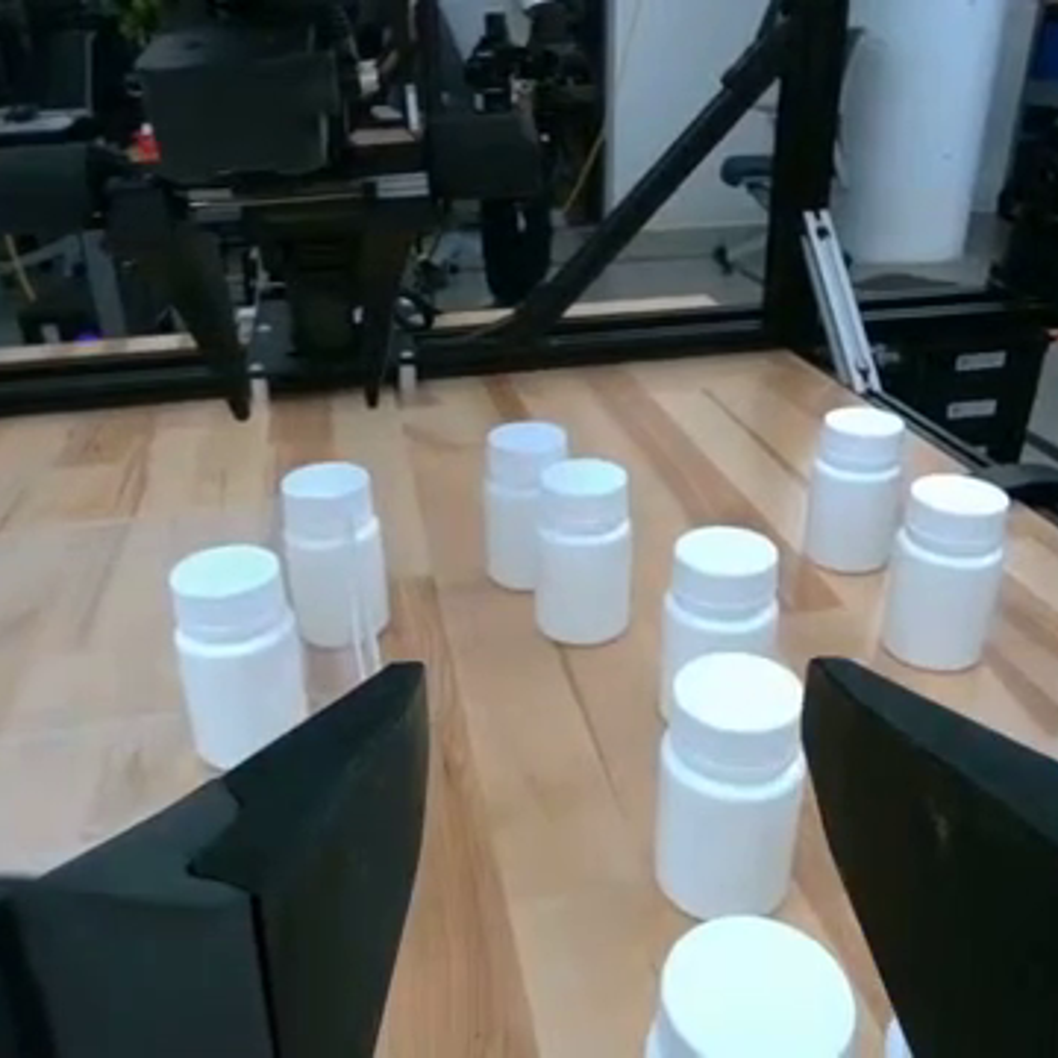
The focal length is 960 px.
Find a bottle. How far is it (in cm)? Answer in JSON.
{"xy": [953, 539], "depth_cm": 35.5}
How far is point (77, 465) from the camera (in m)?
0.594
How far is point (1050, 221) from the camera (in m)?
0.789
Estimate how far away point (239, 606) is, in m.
0.306
